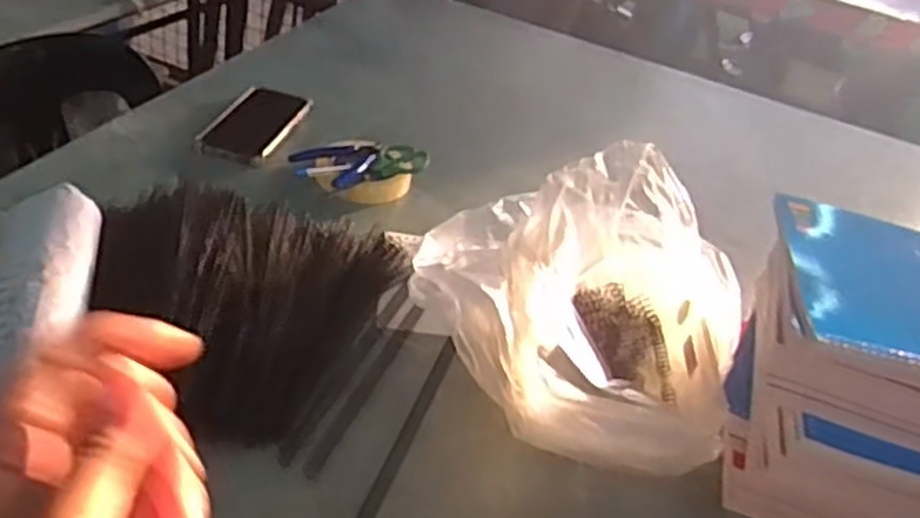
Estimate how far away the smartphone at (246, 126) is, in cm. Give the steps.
Edge pixels: (196, 143), (311, 101)
Actual span parallel to the image plane ≈ 14.4 cm
Span in pixels = √((311 − 196)² + (143 − 101)²) = 122 px
Focal length ≈ 820 px
Distance = focal length × actual span / span in pixels = 820 × 14.4 / 122 = 96.8 cm
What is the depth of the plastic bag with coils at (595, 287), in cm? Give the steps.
Edge pixels: (620, 142), (620, 468)
Actual span parallel to the image plane ≈ 28.5 cm
Span in pixels = 468 − 142 = 326 px
Distance = focal length × actual span / span in pixels = 820 × 28.5 / 326 = 71.7 cm
